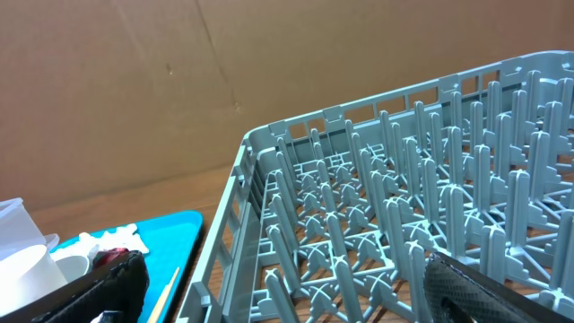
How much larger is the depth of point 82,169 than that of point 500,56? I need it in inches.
7.1 inches

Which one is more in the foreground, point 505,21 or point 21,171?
Point 505,21

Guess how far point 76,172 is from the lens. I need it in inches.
28.0 inches

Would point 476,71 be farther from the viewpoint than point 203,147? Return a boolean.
False

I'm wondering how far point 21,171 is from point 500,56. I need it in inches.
43.4 inches

